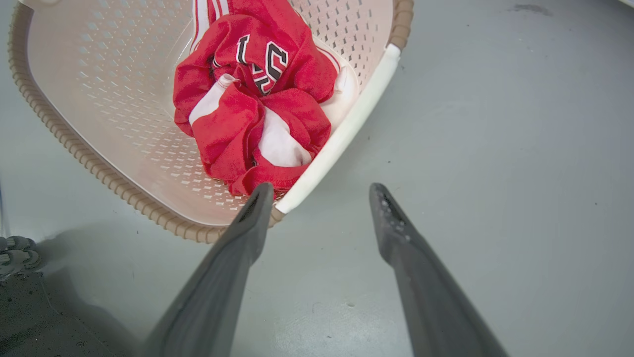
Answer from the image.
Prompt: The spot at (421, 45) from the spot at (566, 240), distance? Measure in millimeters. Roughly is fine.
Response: I'd say 302 mm.

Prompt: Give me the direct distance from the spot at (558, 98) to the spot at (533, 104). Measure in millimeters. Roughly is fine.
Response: 33 mm or so.

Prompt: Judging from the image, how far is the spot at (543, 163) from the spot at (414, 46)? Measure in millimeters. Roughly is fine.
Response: Estimated: 217 mm.

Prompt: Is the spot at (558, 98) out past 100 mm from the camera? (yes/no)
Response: Yes

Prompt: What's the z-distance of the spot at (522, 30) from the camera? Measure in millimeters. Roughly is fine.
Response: The camera is 294 mm from the spot at (522, 30).

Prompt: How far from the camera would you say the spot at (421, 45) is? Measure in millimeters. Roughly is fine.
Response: Depth: 308 mm.

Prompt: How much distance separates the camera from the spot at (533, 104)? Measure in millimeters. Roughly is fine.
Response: Its depth is about 293 mm.

